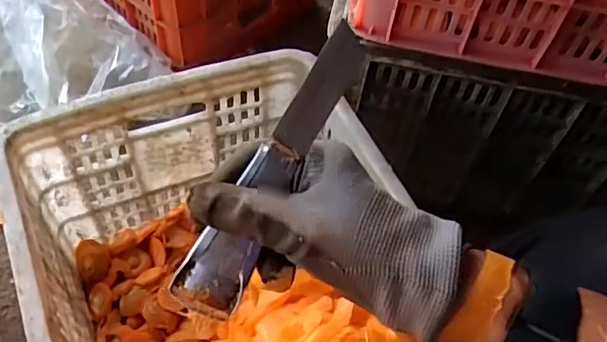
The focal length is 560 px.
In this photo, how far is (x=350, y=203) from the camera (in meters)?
0.28

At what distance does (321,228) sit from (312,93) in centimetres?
6.9

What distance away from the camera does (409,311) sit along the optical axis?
276 mm

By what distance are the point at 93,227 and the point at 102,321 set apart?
12.2 centimetres

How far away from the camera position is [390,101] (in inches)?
27.45

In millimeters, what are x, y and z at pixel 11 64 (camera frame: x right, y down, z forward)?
(-465, -170, 900)

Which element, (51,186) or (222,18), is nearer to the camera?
(51,186)

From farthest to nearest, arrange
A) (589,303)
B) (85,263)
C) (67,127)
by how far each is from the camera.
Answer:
(85,263) → (67,127) → (589,303)

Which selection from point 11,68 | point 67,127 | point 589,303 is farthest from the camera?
point 11,68

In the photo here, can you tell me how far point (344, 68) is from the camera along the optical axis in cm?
28.5

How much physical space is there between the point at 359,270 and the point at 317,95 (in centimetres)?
9.0

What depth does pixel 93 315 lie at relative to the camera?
683mm

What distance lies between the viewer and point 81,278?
0.71 metres

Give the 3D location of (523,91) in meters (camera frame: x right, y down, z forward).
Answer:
(0.249, -0.090, 0.637)

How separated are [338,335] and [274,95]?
29.5 centimetres

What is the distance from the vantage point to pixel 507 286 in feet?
0.89

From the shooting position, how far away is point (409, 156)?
0.74 metres

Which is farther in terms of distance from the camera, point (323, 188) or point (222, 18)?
point (222, 18)

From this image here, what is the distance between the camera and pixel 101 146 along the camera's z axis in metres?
0.61

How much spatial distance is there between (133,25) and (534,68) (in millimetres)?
623

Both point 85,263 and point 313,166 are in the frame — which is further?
point 85,263

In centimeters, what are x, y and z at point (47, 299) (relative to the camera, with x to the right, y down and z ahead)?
(-21.1, 10.6, 46.6)

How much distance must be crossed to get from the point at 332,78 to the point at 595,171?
1.838 ft
